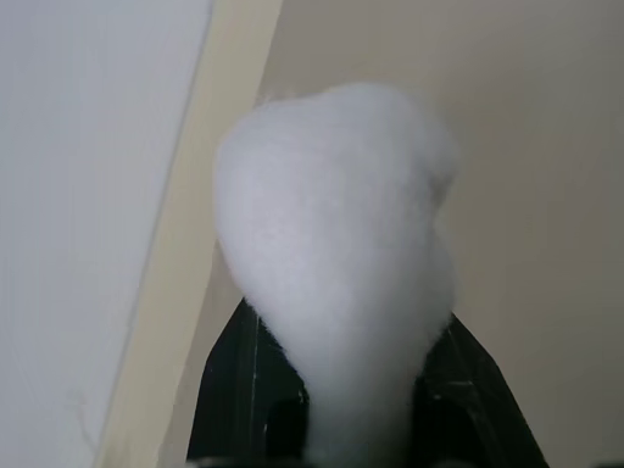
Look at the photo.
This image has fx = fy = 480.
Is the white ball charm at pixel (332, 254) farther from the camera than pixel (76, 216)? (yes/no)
no
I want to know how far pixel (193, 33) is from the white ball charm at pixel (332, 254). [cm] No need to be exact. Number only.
44
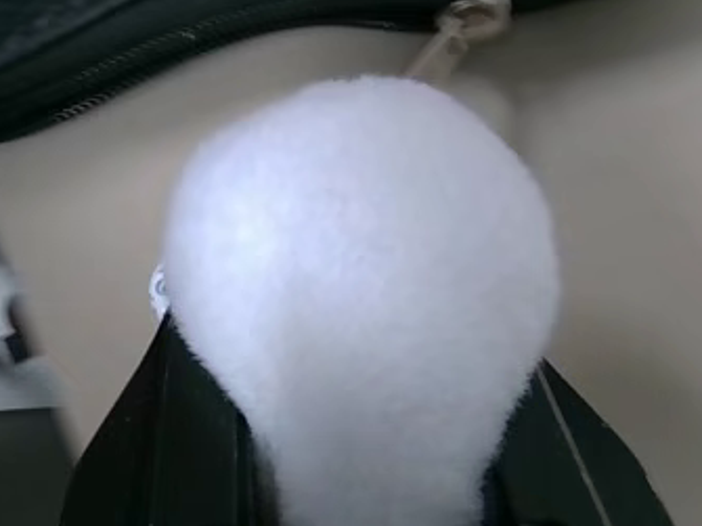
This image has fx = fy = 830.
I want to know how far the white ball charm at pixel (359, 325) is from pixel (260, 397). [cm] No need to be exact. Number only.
1
